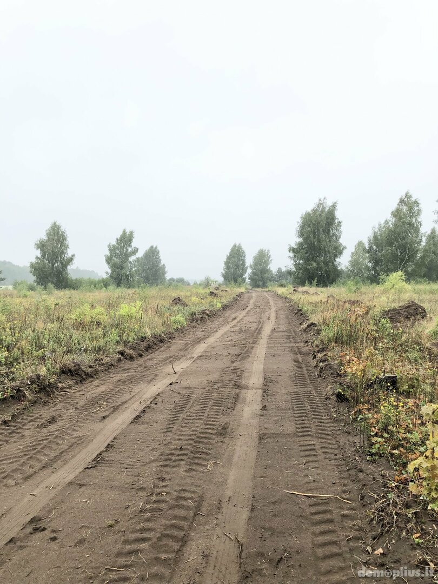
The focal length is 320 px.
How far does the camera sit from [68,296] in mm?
22281

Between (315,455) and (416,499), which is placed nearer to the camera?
(416,499)

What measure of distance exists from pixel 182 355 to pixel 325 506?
5.68 meters

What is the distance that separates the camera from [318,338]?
28.9 feet

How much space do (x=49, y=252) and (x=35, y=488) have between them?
50618 mm

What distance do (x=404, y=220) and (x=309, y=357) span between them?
3931cm

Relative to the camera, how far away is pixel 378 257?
46531 millimetres

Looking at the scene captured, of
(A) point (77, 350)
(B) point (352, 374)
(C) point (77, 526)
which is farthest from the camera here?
(A) point (77, 350)

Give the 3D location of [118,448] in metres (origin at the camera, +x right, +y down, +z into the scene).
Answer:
(-1.19, 1.85, 3.76)

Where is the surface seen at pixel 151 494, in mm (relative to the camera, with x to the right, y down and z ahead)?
(-615, 1848, 2902)

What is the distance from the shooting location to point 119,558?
2.24 meters

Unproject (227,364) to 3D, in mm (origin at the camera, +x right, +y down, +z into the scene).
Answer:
(188, 1632, 7137)

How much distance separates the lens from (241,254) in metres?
76.9

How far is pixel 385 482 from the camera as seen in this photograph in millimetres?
2955

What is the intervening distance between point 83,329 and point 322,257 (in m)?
38.4

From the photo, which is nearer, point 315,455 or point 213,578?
point 213,578

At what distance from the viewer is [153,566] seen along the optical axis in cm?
219

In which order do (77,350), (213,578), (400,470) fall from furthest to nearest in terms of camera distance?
(77,350) → (400,470) → (213,578)

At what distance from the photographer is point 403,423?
3773 mm

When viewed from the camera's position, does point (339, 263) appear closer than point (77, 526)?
No

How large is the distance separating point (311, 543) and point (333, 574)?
10.1 inches

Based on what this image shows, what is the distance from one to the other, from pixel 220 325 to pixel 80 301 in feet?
24.7

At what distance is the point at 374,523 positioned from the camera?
8.28 ft
